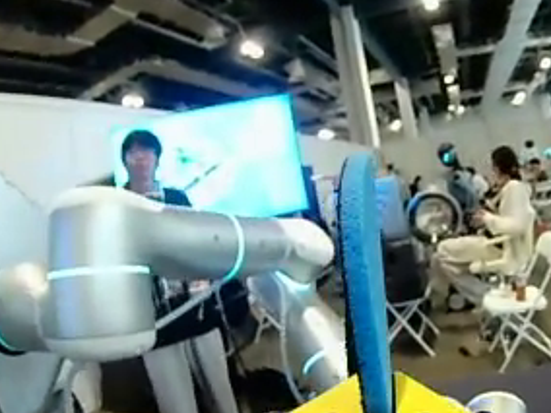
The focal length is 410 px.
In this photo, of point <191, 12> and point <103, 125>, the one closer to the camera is point <103, 125>.
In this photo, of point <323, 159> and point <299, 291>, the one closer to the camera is point <299, 291>.
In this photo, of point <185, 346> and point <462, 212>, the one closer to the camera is point <185, 346>.
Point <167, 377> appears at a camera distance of 5.5 feet.
